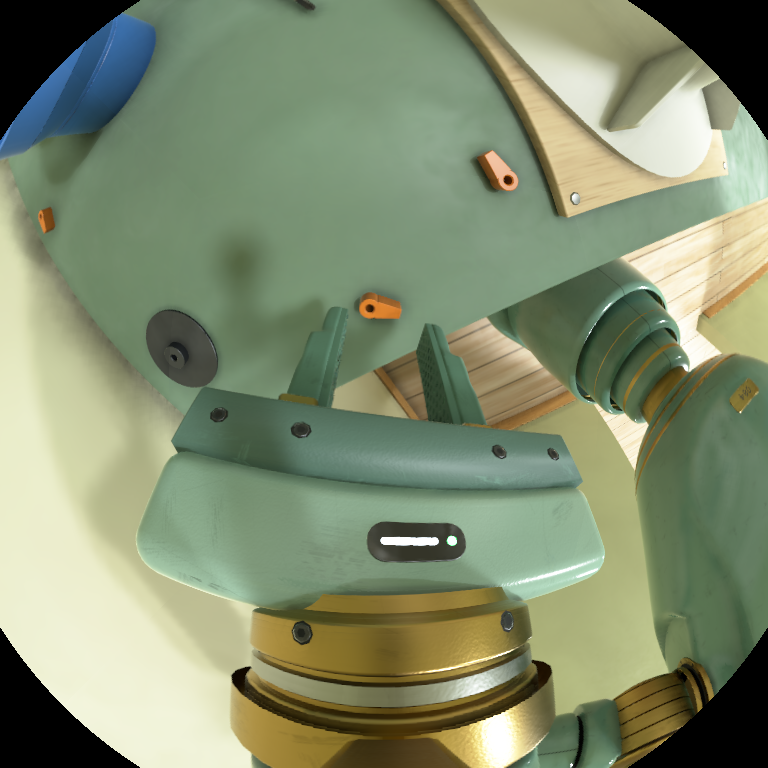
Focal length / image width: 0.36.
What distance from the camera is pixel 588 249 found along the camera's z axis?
0.505ft

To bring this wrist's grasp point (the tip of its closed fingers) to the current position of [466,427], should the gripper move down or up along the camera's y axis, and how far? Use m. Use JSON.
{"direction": "down", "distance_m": 0.041}

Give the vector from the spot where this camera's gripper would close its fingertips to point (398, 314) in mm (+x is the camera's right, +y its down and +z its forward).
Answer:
(10, -17, 30)

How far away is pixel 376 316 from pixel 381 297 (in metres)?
0.01

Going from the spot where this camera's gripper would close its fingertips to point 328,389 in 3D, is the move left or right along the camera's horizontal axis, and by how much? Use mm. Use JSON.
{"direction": "left", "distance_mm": 19}

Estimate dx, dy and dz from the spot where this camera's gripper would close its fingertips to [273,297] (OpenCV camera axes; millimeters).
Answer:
(-80, -33, 32)

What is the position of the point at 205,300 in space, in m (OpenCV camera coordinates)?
(-0.141, -0.066, 0.177)

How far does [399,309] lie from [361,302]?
0.03 metres

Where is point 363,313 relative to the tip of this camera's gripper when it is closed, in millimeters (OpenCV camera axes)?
(-14, -17, 29)

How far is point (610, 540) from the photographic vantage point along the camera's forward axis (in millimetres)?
657

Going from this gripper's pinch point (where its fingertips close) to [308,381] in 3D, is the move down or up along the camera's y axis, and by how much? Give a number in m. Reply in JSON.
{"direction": "down", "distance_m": 0.029}

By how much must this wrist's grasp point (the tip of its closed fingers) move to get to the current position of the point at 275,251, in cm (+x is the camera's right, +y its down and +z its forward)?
(-7.3, -6.0, 1.0)

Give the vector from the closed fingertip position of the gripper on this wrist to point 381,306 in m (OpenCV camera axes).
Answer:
(-0.002, -0.021, 0.026)

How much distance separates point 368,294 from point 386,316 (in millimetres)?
20

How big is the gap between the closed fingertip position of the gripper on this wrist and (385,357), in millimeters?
69

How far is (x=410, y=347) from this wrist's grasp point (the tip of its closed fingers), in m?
0.07

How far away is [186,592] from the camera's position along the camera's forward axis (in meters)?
0.18

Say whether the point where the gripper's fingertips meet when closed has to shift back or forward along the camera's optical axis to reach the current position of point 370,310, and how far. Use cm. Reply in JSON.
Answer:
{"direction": "forward", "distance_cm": 3.2}

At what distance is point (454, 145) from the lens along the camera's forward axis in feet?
0.39

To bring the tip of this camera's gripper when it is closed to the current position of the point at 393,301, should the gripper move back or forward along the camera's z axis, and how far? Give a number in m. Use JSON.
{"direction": "forward", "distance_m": 0.034}
